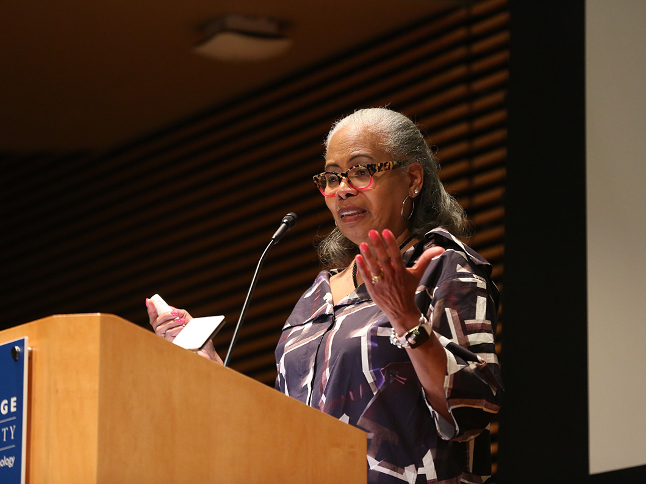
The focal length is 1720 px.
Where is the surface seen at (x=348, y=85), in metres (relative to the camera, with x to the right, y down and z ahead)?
(0.15, -0.92, 10.11)

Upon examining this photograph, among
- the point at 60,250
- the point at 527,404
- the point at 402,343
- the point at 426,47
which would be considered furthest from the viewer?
the point at 60,250

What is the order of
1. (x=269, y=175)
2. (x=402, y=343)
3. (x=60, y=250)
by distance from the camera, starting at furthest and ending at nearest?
(x=60, y=250) → (x=269, y=175) → (x=402, y=343)

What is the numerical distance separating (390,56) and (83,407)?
7.54 metres

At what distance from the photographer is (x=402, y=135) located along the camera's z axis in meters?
4.54

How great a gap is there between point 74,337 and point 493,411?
51.2 inches

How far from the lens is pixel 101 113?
12080 millimetres

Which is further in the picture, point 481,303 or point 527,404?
point 527,404

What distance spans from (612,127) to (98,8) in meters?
3.39

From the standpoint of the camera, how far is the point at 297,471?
2.76 meters

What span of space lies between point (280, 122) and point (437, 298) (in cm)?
735

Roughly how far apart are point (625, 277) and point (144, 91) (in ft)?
17.3

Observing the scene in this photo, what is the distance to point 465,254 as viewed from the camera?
12.9 feet

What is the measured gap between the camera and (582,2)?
7344 millimetres

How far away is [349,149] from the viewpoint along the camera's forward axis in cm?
444

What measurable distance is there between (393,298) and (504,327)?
4.40m

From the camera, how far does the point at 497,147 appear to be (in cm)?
841

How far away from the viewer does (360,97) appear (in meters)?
9.92

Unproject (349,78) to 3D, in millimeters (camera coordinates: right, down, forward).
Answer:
(154, -961, 10110)

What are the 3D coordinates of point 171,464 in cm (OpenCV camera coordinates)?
(-22, 32, 248)

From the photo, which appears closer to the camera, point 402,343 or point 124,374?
point 124,374

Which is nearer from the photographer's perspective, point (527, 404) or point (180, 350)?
point (180, 350)

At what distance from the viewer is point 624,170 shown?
6.98 meters
